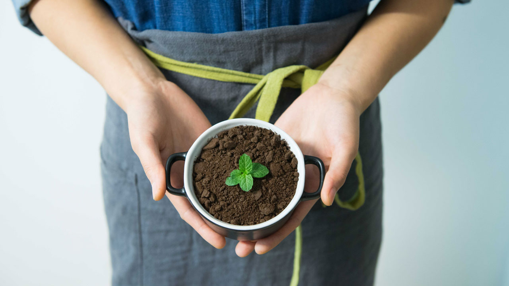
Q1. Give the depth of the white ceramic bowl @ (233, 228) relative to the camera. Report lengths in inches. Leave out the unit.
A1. 16.5

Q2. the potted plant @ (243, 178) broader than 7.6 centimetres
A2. yep

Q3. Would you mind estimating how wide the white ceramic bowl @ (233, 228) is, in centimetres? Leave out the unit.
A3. 14.8

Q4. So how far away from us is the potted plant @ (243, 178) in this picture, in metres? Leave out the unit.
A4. 0.440

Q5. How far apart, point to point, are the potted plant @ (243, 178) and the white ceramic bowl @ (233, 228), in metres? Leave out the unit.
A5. 0.050

